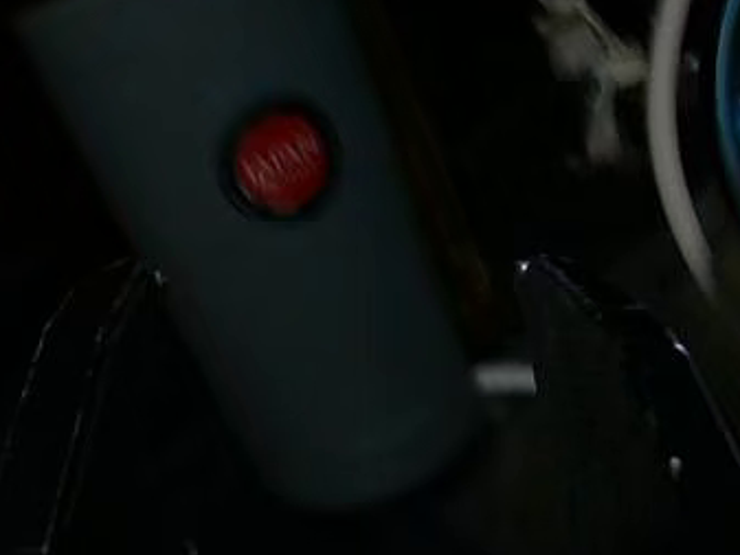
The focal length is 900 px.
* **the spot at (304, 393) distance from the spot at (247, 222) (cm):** 8.4
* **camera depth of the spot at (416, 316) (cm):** 39.8
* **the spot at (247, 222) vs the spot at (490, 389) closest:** spot at (247, 222)
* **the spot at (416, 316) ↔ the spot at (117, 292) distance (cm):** 31.4
